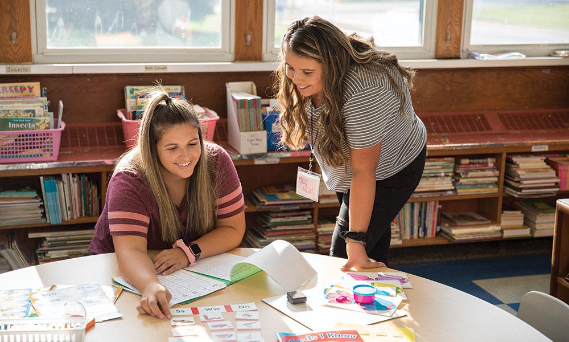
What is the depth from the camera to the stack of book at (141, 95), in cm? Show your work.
Edge pixels: (124, 98), (185, 97)
Real span across the view ≈ 32.7 cm
Span in the image = √((185 − 124)² + (98 − 97)²) = 61 px
Focal length ≈ 660 px
Distance = focal length × real span ÷ span in the image = 660 × 32.7 ÷ 61 = 353.8 cm
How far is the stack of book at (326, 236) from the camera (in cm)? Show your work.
Edge pixels: (326, 219), (321, 251)
Real span across the view ≈ 18.7 cm
Span in the image = √((326 − 321)² + (251 − 219)²) = 32 px
Distance = focal length × real span ÷ span in the image = 660 × 18.7 ÷ 32 = 385.7 cm
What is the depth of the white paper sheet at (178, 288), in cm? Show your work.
Edge pixels: (112, 279), (226, 286)
Real span across the view ≈ 32.9 cm
Span in the image = √((226 − 112)² + (286 − 279)²) = 114 px
Distance = focal length × real span ÷ span in the image = 660 × 32.9 ÷ 114 = 190.5 cm
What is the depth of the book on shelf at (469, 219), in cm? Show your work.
Edge pixels: (442, 220), (487, 218)
Real span across the view ≈ 28.0 cm
Span in the image = √((487 − 442)² + (220 − 218)²) = 45 px
Distance = focal length × real span ÷ span in the image = 660 × 28.0 ÷ 45 = 410.7 cm
